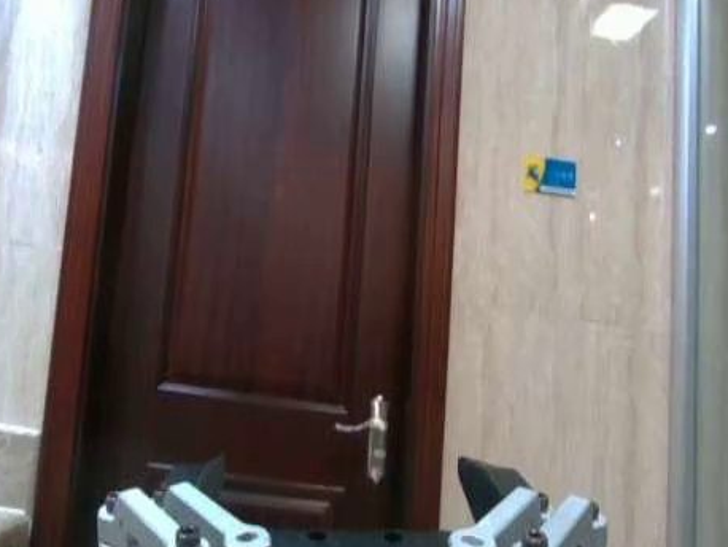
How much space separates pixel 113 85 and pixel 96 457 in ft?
1.883

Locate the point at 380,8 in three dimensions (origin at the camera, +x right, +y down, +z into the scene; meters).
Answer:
(0.034, -0.457, 1.223)

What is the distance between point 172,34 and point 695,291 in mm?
1178

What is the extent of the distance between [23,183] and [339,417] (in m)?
0.743

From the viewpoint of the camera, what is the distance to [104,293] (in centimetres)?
103.4

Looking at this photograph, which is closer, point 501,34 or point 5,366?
point 5,366

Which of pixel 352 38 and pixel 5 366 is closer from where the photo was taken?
pixel 5 366

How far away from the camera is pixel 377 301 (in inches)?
44.70

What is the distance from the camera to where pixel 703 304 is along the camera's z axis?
1.066 meters

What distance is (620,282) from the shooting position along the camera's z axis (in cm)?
110.7

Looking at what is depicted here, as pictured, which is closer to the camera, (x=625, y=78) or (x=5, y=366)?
(x=5, y=366)

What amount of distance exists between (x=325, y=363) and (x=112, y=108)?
592 mm

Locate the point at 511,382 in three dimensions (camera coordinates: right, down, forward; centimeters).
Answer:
(28.6, 16.2, 104.6)

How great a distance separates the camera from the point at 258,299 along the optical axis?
43.94 inches

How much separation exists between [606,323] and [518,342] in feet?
0.605

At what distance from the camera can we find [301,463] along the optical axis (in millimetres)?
1077

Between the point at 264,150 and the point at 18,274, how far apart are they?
21.34 inches

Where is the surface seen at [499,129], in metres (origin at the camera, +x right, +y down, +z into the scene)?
(0.279, -0.224, 1.124)

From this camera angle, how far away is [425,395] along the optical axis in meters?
1.013

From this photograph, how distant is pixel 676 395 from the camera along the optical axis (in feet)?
3.535

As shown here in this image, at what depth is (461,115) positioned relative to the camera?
3.674ft
